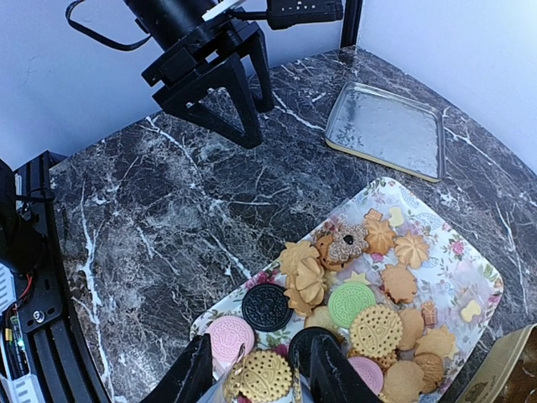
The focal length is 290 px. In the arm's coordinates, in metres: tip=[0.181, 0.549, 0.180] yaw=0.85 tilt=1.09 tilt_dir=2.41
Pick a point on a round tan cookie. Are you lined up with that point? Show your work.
Round tan cookie: pixel (267, 383)
Where the gripper would land if lowered vertically: (262, 371)
Error right in the image ≈ 0.004 m
Error up in the image ≈ -0.011 m
Image right, in the arm's axes = (cos(yaw), sin(yaw)) = (cos(0.85), sin(0.85)) = (0.660, 0.751)
Image up, in the arm's axes = (-sin(yaw), cos(yaw)) = (-0.751, 0.660)
Move = error right × image right + error up × image up = 0.004 × (0.660, 0.751) + (-0.011) × (-0.751, 0.660) = (0.011, -0.004) m
Target = tip + move = (0.181, 0.549) + (0.011, -0.004) = (0.192, 0.545) m
Length of the move = √(0.011² + (-0.004)²) = 0.012 m
Lined up (within 0.02 m)? 0.012 < 0.02, so yes
